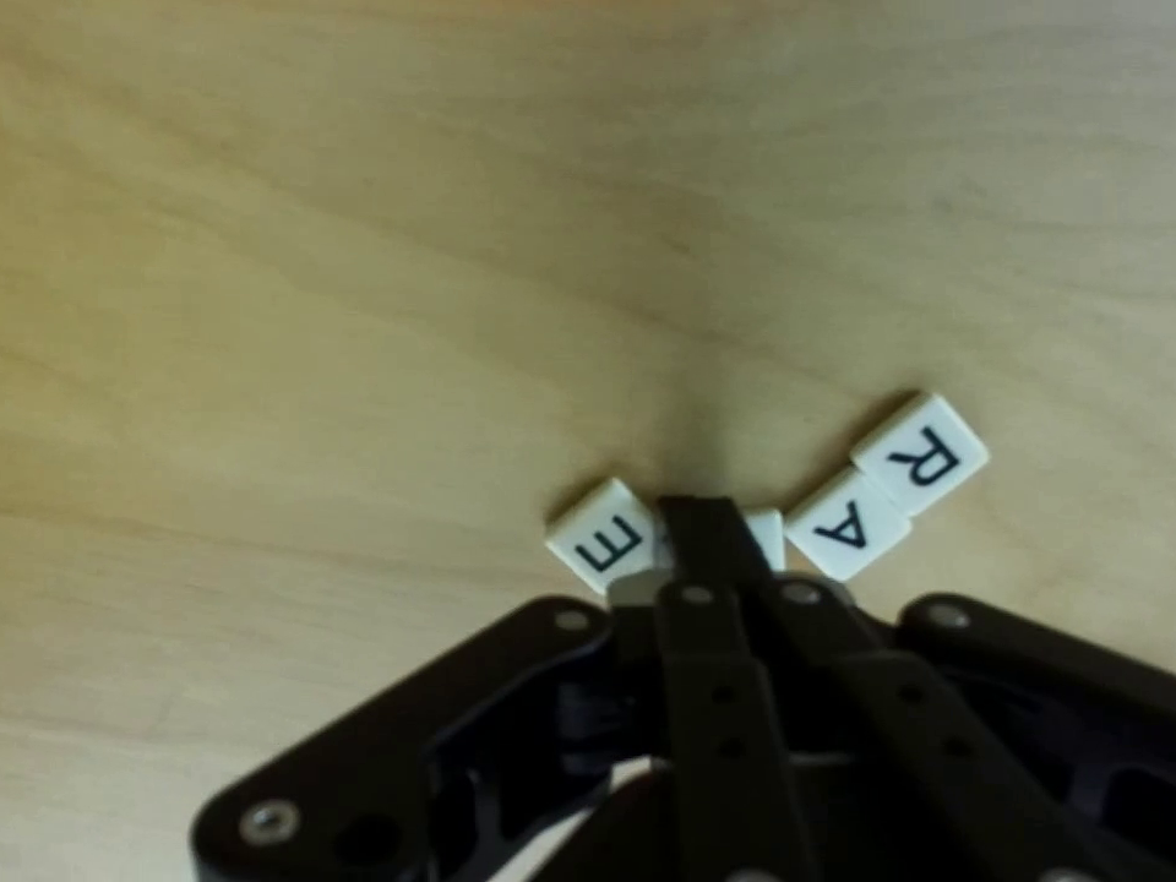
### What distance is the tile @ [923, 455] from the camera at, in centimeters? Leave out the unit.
16.7

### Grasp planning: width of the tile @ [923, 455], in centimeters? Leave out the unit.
1.8

